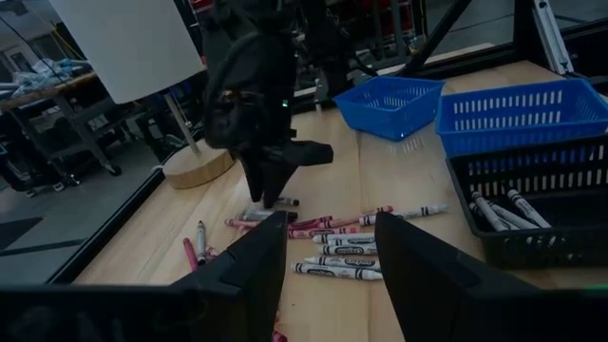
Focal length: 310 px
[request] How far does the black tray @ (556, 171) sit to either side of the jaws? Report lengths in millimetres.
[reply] right: 223 millimetres
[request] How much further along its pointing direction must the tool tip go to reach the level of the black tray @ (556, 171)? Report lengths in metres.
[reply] ~0.173 metres
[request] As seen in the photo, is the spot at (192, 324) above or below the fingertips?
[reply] below
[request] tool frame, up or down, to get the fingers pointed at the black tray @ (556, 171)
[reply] down
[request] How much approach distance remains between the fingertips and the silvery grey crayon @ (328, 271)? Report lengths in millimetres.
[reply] ~144 millimetres
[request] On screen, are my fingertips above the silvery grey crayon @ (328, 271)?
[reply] yes
